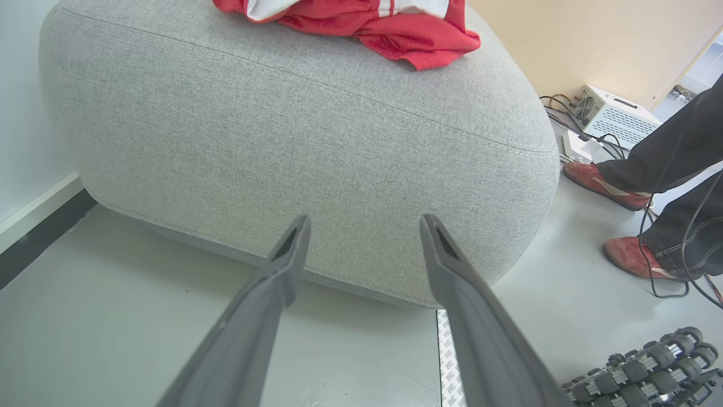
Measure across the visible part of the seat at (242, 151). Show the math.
Actual size ~ 48.7 cm
Edges: (68, 147), (558, 161)
Size in pixels = sqrt((558 - 68)**2 + (161 - 147)**2) = 490 px
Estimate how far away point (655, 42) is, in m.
1.058
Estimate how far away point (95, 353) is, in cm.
29.8
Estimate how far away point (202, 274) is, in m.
0.396
